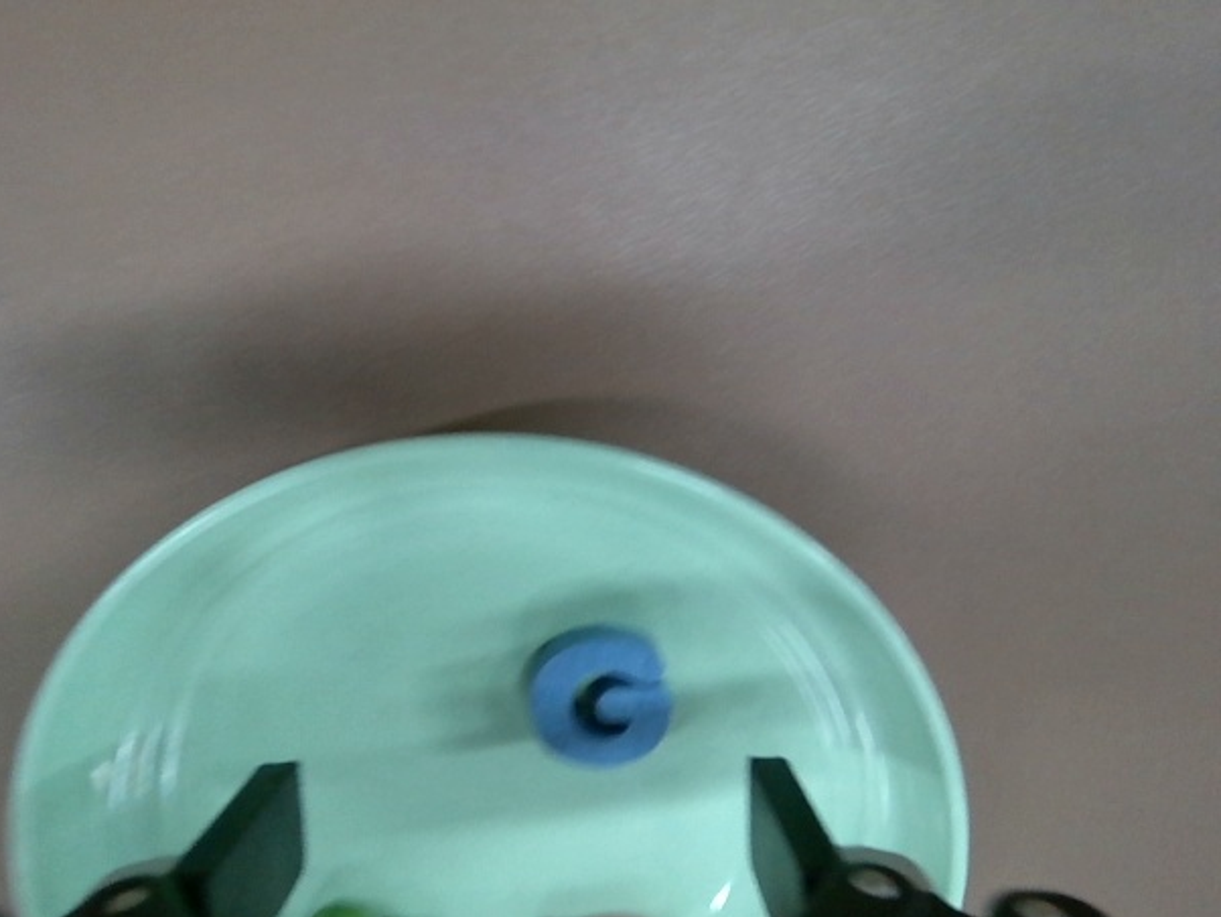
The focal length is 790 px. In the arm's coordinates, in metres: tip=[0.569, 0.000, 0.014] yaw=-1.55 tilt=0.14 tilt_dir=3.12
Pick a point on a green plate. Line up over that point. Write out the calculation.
Green plate: pixel (343, 619)
Going straight down, the gripper lands at: (529, 732)
Gap right in the picture ≈ -0.039 m
Gap up in the picture ≈ 0.029 m
Picture right, in the arm's axes = (cos(yaw), sin(yaw)) = (cos(-1.55), sin(-1.55)) = (0.021, -1.000)
Picture up, in the arm's axes = (-sin(yaw), cos(yaw)) = (1.000, 0.021)
Move = gap right · picture right + gap up · picture up = -0.039 · (0.021, -1.000) + 0.029 · (1.000, 0.021) = (0.028, 0.040) m
Target = tip + move = (0.569, 0.000) + (0.028, 0.040) = (0.597, 0.040) m
Length of the move = √(0.028² + 0.040²) = 0.049 m
Lined up to begin with (within 0.02 m)? 0.049 ≥ 0.02, so no
